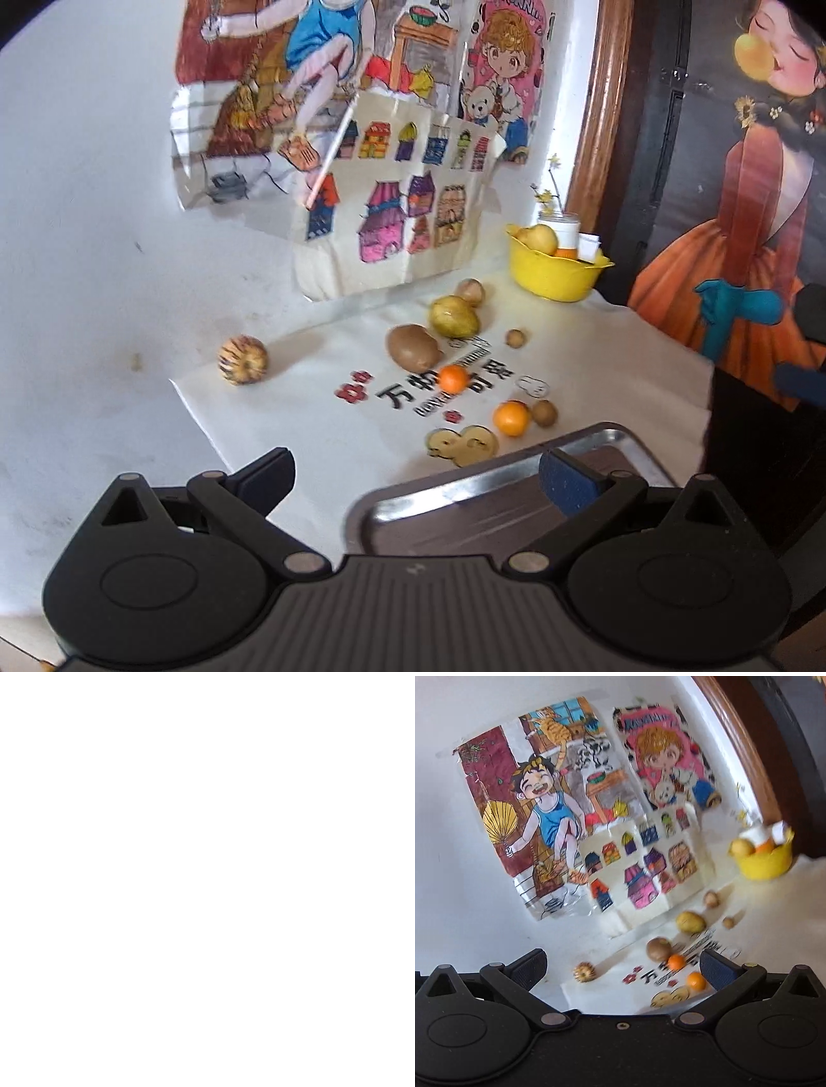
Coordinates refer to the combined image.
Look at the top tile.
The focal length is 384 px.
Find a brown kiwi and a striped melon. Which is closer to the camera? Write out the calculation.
Brown kiwi: at (413, 347), depth ≈ 41.5 cm
Striped melon: at (243, 359), depth ≈ 34.9 cm
Comparison: 34.9 < 41.5
Closer: striped melon
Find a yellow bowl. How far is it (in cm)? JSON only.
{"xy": [556, 269], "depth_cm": 62.5}
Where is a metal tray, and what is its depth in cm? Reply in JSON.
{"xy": [465, 497], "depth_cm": 28.8}
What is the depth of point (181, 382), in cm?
35.1
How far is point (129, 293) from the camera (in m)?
0.288
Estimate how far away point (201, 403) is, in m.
0.338
